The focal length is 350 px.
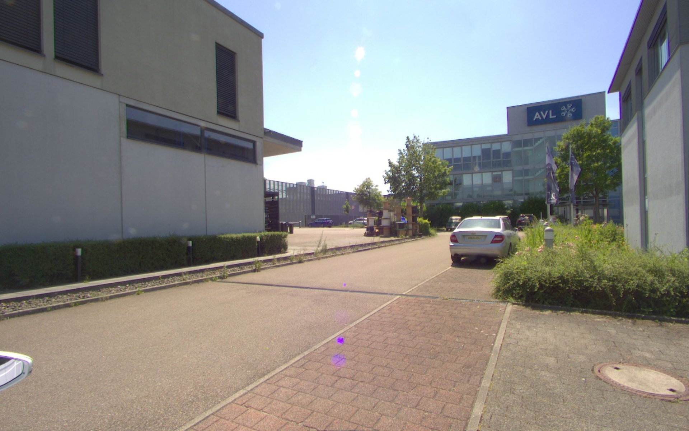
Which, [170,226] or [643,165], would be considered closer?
[170,226]

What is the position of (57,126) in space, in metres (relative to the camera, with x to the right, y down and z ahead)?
(-7.15, -2.28, 8.75)

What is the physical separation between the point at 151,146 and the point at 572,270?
1137 centimetres

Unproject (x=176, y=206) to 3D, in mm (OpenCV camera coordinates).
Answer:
(-5521, -493, 11539)

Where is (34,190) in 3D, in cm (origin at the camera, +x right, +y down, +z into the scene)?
(-735, -73, 836)

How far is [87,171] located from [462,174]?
4356 cm

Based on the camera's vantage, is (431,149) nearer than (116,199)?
No

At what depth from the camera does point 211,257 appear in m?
11.4

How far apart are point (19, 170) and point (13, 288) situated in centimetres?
282

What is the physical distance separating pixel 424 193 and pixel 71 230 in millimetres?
34559

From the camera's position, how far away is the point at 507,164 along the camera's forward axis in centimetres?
4454

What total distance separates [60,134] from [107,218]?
7.52 ft

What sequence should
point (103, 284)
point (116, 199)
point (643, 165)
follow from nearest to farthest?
point (103, 284), point (116, 199), point (643, 165)

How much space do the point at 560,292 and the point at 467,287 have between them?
1867 mm

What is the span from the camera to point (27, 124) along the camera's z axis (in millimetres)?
8255

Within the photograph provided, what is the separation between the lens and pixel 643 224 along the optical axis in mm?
17040

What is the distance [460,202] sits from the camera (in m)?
46.5

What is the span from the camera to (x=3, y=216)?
7.86 m

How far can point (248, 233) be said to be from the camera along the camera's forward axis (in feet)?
41.6

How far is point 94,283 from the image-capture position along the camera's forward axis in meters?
7.47

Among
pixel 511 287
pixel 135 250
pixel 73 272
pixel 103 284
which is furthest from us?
pixel 135 250

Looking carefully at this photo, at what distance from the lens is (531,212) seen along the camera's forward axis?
129 feet

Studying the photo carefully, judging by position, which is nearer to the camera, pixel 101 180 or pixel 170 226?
pixel 101 180
